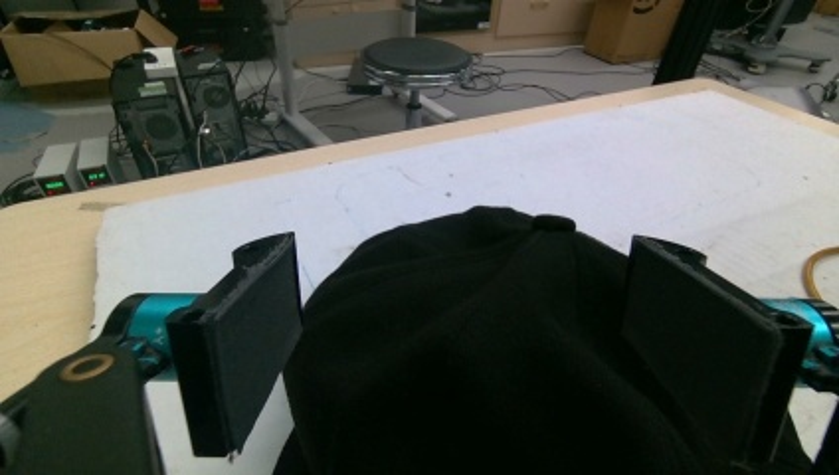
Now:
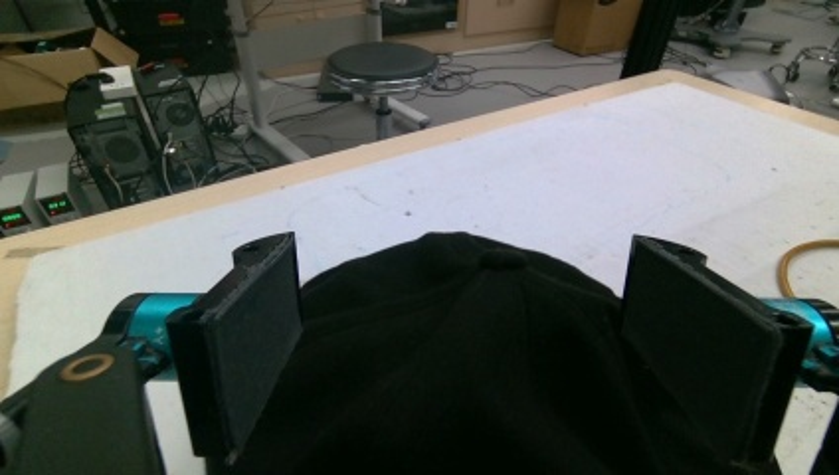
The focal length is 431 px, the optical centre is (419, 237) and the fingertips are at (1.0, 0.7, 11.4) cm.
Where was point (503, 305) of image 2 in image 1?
[556, 258]
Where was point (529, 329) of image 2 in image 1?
[579, 279]
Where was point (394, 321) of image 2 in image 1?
[456, 269]
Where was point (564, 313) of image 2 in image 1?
[611, 268]
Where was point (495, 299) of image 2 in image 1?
[549, 253]
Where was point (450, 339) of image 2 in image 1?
[511, 281]
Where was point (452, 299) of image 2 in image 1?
[508, 254]
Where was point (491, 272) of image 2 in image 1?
[545, 232]
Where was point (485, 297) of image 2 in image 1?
[540, 252]
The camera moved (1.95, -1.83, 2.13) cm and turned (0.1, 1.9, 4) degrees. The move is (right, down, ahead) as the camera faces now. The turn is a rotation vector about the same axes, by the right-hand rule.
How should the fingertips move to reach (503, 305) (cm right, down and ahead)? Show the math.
Match in image 1: (556, 258)
Lens distortion: small
With the camera's turn undone = (556, 258) rotated by (-0.1, -1.9, -4) degrees = (542, 250)
Disparity in y = 250 - 305 = -55 px
Pixels from centre = 250 - 237 = 13 px
Depth = (focal length * move down - pixels from centre * move ahead) / disparity = (431 * (-1.83) - 13 * 2.13) / (-55) = (-788.73 - 27.69) / (-55) = -816.42 / (-55) = 14.8 cm
Right of the camera = (x - centre x) * depth / focal length = (503 - 419) * 14.8 / 431 = 2.9 cm
Down from the camera = (y - centre y) * depth / focal length = (305 - 237) * 14.8 / 431 = 2.3 cm
Offset = (right, down, depth) - fingertips = (2.9, 2.3, 14.8) - (1.0, 0.7, 11.4) = (1.9, 1.6, 3.4) cm
Between the fingers? no
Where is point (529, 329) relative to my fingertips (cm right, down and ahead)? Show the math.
Match in image 1: (579, 279)
Lens distortion: small
With the camera's turn undone = (579, 279) rotated by (-0.1, -1.9, -4) degrees = (565, 269)
Disparity in y = 269 - 329 = -60 px
Pixels from centre = 269 - 237 = 32 px
Depth = (focal length * move down - pixels from centre * move ahead) / disparity = (431 * (-1.83) - 32 * 2.13) / (-60) = (-788.73 - 68.16) / (-60) = -856.89 / (-60) = 14.3 cm
Right of the camera = (x - centre x) * depth / focal length = (529 - 419) * 14.3 / 431 = 3.6 cm
Down from the camera = (y - centre y) * depth / focal length = (329 - 237) * 14.3 / 431 = 3.1 cm
Offset = (right, down, depth) - fingertips = (3.6, 3.1, 14.3) - (1.0, 0.7, 11.4) = (2.6, 2.4, 2.9) cm
Between the fingers? no
